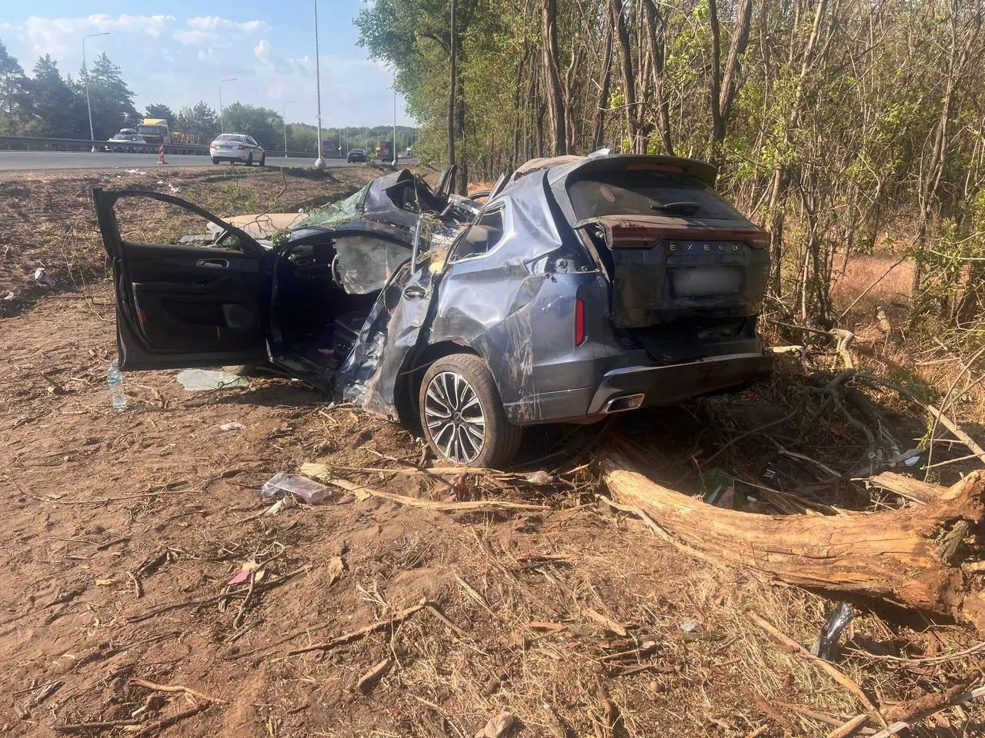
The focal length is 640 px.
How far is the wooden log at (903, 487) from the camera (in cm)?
305.5
